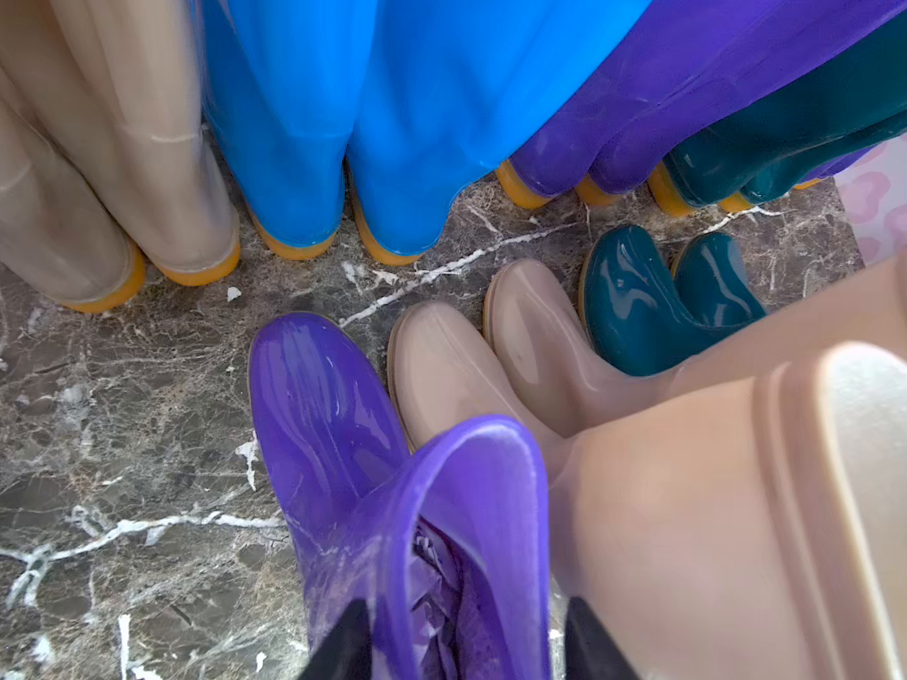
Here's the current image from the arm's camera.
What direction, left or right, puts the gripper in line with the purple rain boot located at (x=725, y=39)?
The purple rain boot located at (x=725, y=39) is positioned to the gripper's right.
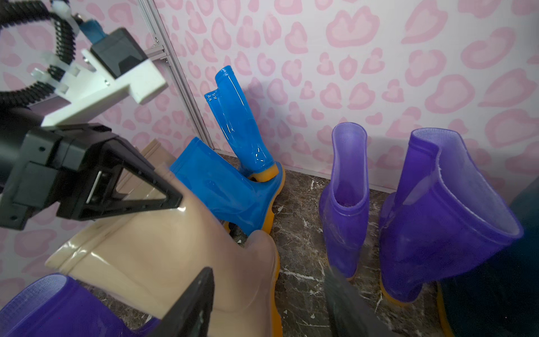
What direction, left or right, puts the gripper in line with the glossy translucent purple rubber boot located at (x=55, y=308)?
The glossy translucent purple rubber boot located at (x=55, y=308) is positioned to the gripper's left.
